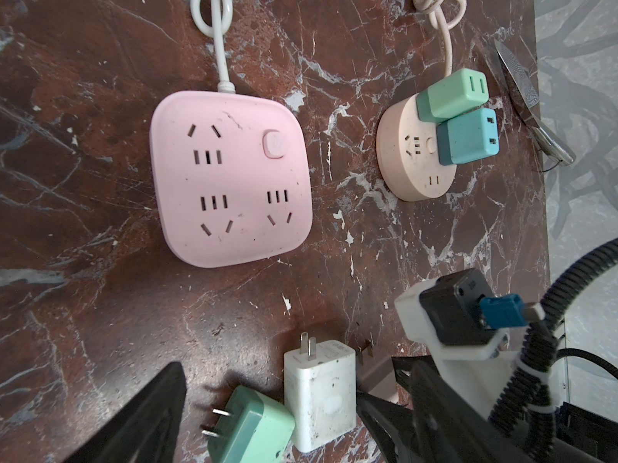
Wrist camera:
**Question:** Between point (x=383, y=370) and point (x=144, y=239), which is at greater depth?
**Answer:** point (x=383, y=370)

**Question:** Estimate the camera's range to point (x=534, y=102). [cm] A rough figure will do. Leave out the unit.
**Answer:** 46

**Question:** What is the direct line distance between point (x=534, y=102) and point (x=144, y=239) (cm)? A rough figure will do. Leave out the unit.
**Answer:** 61

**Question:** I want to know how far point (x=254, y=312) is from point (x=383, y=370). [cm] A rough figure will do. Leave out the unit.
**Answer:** 13

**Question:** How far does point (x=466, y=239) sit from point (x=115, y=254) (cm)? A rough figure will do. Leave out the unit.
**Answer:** 40

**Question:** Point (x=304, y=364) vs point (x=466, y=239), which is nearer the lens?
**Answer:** point (x=304, y=364)

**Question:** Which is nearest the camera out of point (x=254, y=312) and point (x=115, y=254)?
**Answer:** point (x=115, y=254)

